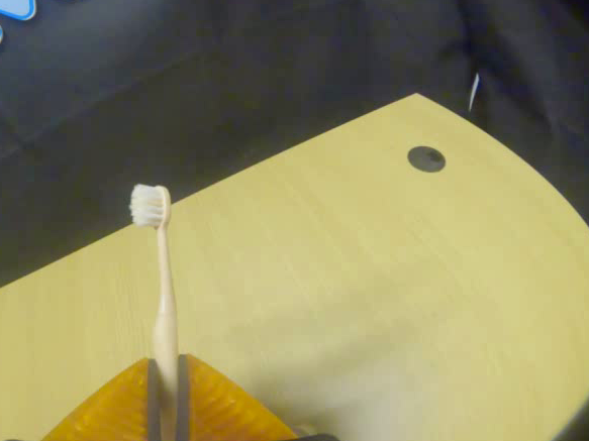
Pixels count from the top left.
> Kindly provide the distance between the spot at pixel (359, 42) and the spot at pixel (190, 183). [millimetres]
443
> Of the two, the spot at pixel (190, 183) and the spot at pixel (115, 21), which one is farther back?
spot at pixel (190, 183)
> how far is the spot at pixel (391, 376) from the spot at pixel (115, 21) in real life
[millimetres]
563
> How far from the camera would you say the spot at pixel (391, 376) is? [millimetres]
267
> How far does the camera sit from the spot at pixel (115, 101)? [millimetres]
380
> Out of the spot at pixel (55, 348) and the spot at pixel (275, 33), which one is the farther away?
spot at pixel (275, 33)
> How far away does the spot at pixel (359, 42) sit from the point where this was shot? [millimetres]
523
